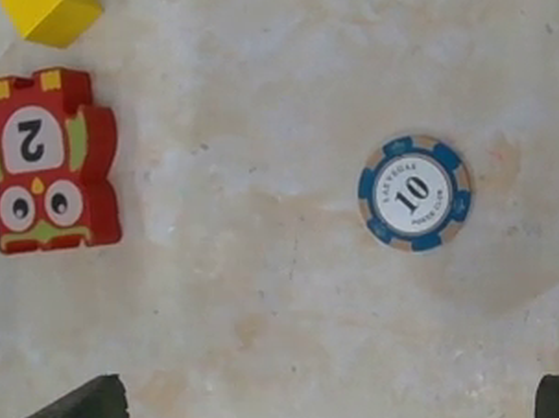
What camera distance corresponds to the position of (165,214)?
0.321 meters

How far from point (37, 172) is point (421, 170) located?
0.494 ft

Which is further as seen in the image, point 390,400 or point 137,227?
point 137,227

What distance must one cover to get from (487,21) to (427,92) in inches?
1.21

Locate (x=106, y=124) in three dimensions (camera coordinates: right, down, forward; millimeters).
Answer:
(-67, -32, 323)

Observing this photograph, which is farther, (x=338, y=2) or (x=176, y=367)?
(x=176, y=367)

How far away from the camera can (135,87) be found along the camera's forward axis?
32.5 centimetres

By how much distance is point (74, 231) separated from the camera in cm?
31.7

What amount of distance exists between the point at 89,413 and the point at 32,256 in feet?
0.781

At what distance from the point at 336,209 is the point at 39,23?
13.2 centimetres

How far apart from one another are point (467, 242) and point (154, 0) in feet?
0.500

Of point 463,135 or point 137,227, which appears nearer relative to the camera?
point 463,135

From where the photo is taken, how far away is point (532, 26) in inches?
10.24

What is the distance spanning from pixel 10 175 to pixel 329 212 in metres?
0.130

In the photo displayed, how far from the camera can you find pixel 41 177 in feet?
1.057

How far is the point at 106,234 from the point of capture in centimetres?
32.1

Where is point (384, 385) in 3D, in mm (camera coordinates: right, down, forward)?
(39, 65, 285)

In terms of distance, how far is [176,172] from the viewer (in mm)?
318

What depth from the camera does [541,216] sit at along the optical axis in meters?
0.260

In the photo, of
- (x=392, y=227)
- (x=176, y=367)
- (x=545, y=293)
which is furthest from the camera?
(x=176, y=367)

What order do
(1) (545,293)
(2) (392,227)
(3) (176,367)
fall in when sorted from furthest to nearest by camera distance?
(3) (176,367) → (2) (392,227) → (1) (545,293)

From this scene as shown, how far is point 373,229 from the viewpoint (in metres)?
0.283

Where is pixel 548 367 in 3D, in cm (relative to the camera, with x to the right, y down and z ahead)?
(9.1, 5.4, 26.0)
